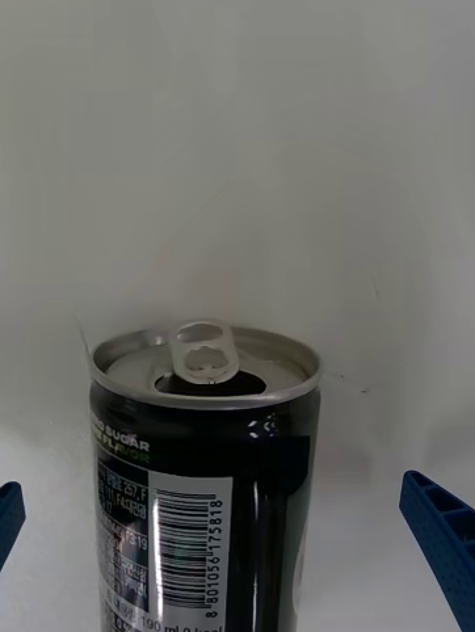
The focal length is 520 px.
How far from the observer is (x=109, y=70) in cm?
12.7

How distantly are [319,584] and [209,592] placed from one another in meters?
0.071

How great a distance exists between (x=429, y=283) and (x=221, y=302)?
0.174ft

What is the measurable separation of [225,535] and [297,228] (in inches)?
2.96

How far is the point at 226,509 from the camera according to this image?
0.095 metres

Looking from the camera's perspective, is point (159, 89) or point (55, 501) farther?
point (55, 501)

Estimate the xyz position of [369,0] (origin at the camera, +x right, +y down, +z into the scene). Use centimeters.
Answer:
(2.9, -7.0, 11.9)

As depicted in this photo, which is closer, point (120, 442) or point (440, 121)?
point (120, 442)

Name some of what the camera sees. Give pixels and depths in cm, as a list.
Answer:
- can (210, 539): 9.6 cm

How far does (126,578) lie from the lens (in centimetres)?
10.4

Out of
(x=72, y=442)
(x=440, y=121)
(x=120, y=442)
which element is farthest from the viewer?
(x=72, y=442)

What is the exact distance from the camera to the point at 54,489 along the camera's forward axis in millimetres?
157

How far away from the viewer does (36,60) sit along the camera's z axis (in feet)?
0.420

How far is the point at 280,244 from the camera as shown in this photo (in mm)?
133

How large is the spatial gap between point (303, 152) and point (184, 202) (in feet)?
0.104

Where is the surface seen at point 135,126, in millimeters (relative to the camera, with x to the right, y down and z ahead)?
(-25, -47, 130)

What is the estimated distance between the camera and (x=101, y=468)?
0.339ft

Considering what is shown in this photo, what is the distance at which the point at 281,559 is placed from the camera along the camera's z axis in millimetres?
106
